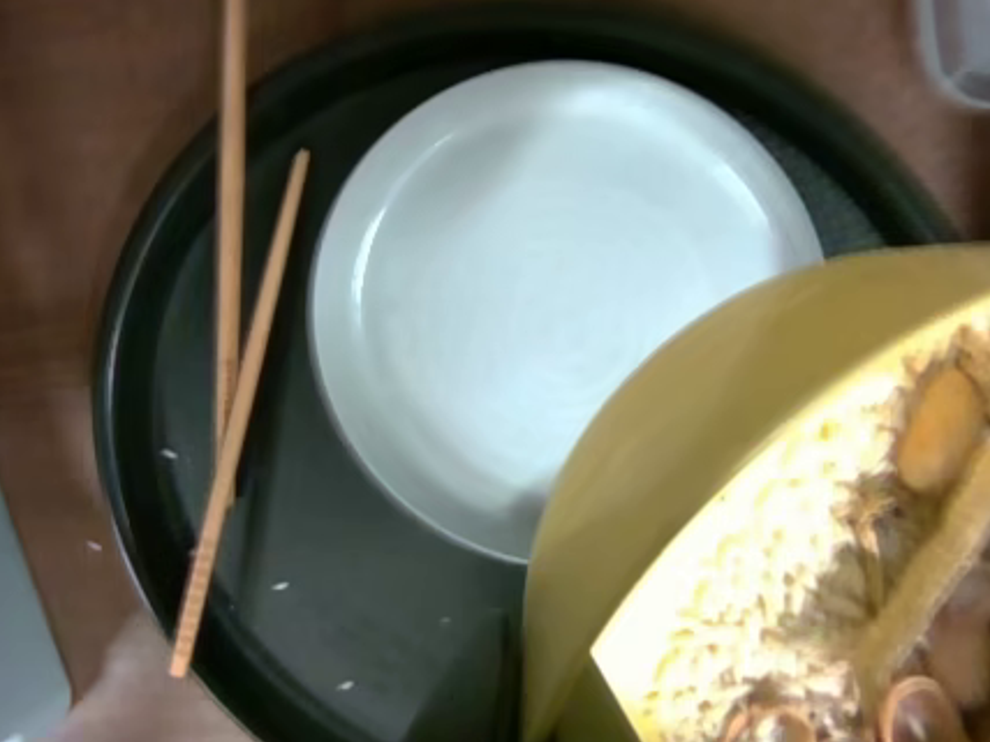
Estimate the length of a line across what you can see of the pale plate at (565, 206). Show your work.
Actual size ≈ 18.5 cm
Edge pixels: (354, 449), (700, 98)
Size in pixels = √((700 − 354)² + (449 − 98)²) = 493 px
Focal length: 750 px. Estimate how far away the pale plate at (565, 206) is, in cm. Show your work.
Distance from the camera = focal length × actual size / size in pixels = 750 × 18.5 / 493 = 28.1 cm
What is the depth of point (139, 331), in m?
0.308
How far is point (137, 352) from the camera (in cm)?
31.2
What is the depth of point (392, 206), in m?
0.286
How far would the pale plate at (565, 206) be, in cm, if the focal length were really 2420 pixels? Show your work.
Distance from the camera = focal length × actual size / size in pixels = 2420 × 18.5 / 493 = 90.8 cm
